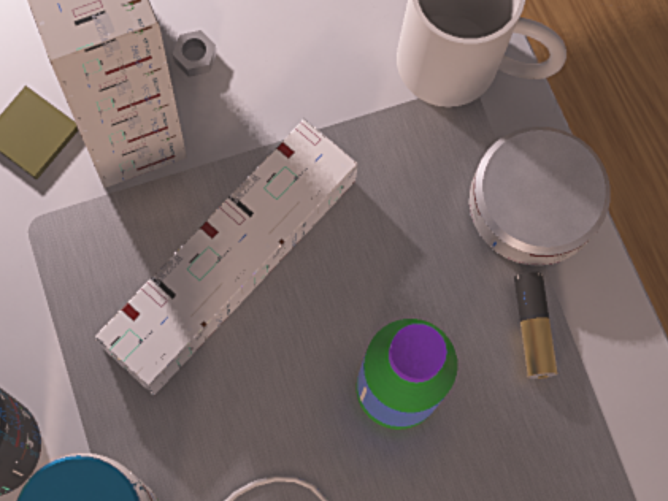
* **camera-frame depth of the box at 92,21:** 662 mm
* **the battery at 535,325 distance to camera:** 828 mm
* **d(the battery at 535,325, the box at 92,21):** 340 mm
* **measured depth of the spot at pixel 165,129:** 803 mm
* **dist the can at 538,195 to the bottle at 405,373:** 184 mm
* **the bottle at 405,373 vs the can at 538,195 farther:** the can
